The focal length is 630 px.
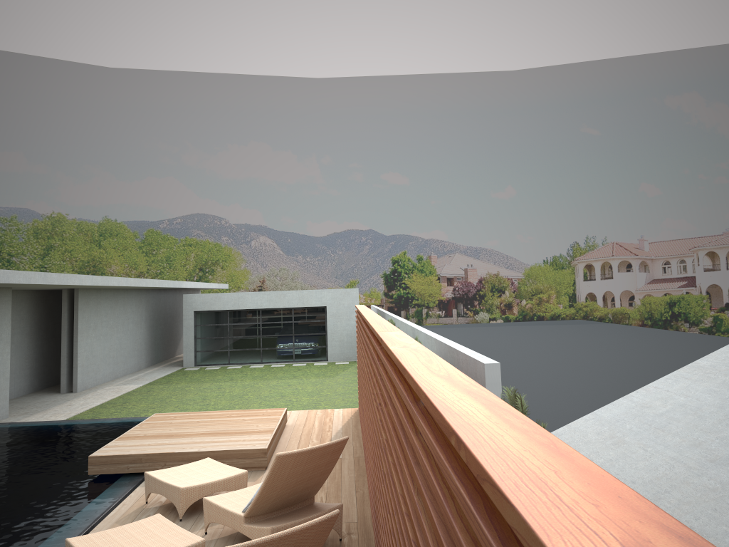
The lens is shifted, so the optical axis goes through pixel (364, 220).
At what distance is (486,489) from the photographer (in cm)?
82

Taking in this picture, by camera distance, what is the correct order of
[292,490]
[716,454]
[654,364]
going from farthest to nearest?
1. [654,364]
2. [716,454]
3. [292,490]

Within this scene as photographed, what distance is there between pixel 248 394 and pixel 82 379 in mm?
5545

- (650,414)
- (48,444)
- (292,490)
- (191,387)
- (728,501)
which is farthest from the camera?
(191,387)

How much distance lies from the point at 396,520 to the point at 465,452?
1788mm

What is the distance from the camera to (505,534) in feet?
2.71

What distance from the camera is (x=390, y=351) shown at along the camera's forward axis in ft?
8.32

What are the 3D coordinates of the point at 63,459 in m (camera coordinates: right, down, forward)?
(-3.81, 3.02, 7.96)

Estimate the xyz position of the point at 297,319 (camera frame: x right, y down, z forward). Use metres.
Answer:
(-2.60, 3.85, 24.53)

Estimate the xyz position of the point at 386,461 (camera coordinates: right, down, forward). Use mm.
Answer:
(107, 1187, 3097)

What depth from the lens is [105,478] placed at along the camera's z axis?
278 inches

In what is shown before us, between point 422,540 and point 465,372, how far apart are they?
6948mm

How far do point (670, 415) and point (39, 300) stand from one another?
1733cm

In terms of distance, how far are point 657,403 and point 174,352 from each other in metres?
22.8

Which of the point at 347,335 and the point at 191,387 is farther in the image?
the point at 347,335

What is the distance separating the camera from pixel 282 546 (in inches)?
123

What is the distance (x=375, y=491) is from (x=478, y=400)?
3583 millimetres

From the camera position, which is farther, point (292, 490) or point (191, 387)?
point (191, 387)

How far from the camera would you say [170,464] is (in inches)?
279

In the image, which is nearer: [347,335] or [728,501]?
[728,501]

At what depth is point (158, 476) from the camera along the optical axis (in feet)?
19.7

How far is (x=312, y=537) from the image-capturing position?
3.27 meters

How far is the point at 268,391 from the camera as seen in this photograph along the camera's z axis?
56.1 ft
